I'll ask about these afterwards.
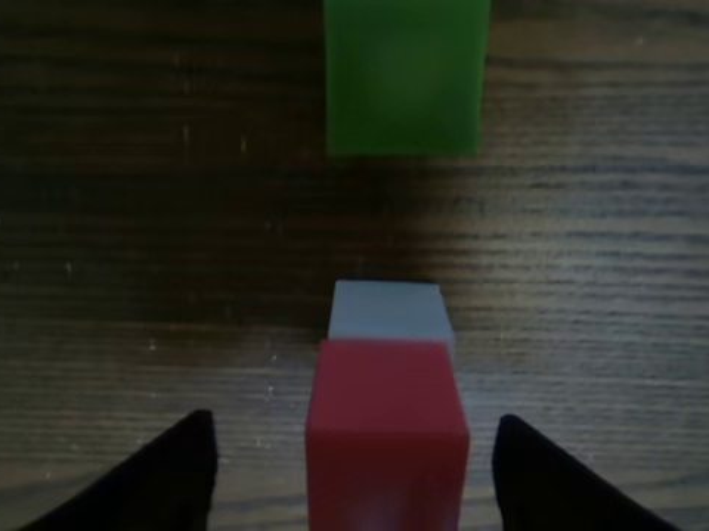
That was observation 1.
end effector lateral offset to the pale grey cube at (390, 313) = right 0.8 cm
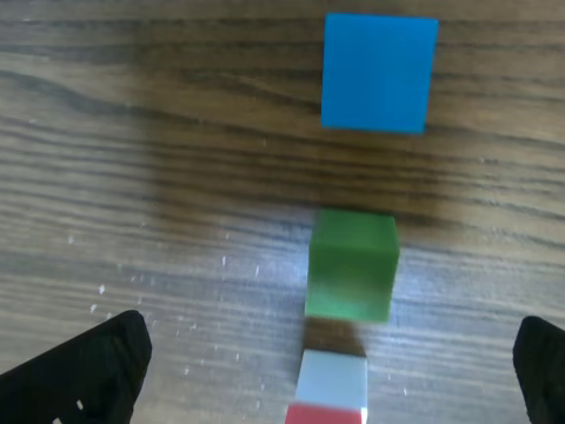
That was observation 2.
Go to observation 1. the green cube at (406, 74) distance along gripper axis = 1.3 cm
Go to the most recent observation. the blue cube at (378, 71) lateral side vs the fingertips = right
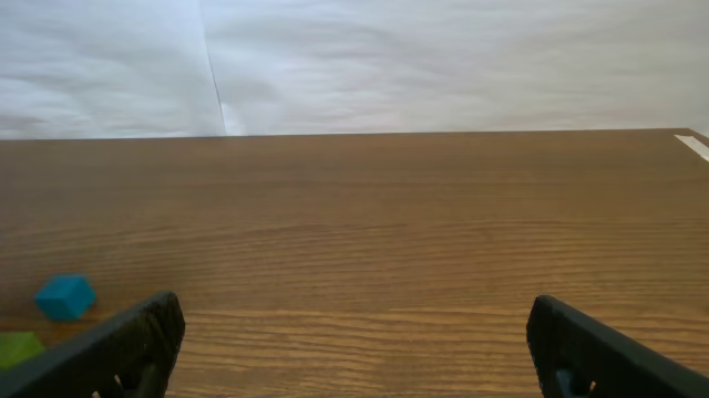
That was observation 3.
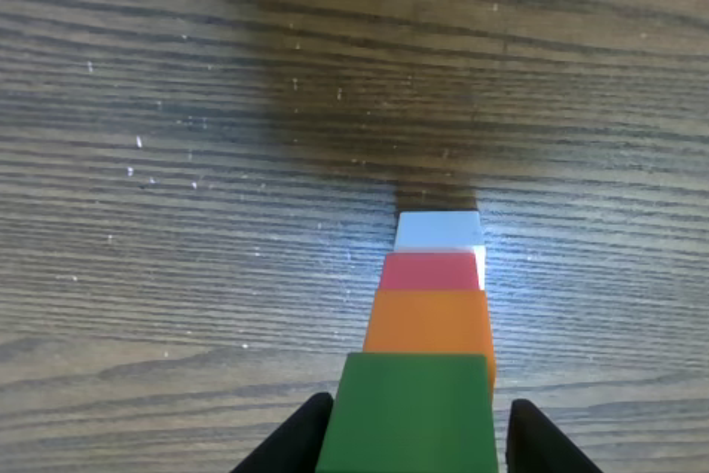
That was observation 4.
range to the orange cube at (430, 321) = 10.3 cm
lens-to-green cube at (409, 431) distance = 7.5 cm
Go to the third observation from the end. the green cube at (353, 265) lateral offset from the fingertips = right 0.6 cm
